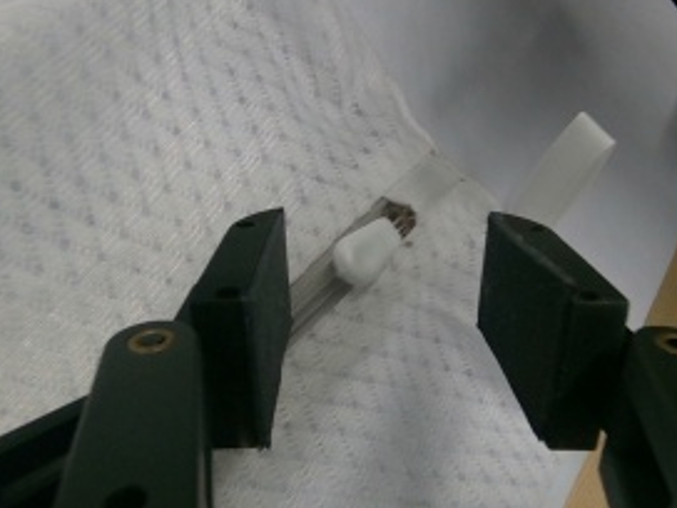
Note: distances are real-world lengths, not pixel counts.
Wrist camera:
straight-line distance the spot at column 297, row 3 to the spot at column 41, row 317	96 millimetres.
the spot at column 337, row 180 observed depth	133 millimetres.
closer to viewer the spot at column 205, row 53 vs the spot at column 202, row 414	The spot at column 202, row 414.
